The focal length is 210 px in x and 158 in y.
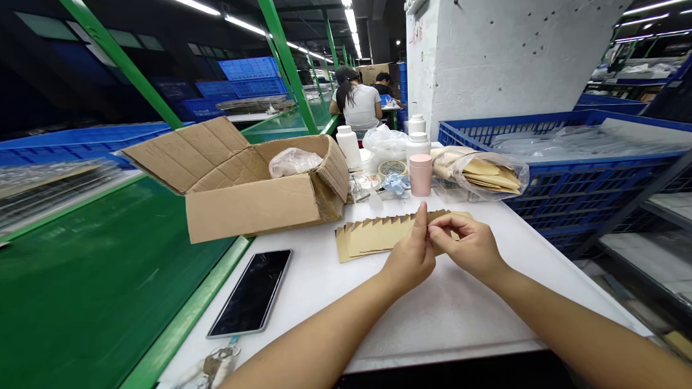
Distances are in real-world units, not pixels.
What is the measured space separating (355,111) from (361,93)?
0.179 metres

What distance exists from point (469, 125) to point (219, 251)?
1123mm

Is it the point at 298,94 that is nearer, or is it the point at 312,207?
the point at 312,207

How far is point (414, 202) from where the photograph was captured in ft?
1.721

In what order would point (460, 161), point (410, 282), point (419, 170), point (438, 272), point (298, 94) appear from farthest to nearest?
1. point (298, 94)
2. point (419, 170)
3. point (460, 161)
4. point (438, 272)
5. point (410, 282)

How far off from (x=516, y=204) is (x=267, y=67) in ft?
9.753

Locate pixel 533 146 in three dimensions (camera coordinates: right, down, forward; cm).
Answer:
(71.5, -24.6, 66.9)

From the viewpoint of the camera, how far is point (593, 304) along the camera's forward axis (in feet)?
0.782

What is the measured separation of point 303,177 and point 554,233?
100.5 cm

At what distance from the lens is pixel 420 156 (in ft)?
1.589

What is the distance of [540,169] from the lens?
0.464 meters

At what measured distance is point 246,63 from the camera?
2.499 meters

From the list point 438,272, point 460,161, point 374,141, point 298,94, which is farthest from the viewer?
point 298,94

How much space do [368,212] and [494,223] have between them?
0.956 feet

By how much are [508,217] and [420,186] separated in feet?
0.737

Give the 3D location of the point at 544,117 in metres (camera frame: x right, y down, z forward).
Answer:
(1.016, -0.527, 0.883)

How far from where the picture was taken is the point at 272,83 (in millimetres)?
2567

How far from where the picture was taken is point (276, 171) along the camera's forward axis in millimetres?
623

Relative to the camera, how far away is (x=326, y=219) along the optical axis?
0.465 m

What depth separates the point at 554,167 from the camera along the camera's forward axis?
45.1cm

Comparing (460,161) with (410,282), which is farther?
(460,161)

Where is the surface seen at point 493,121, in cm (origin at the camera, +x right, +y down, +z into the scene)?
(74.0, -49.4, 91.6)

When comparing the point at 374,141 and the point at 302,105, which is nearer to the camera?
the point at 374,141
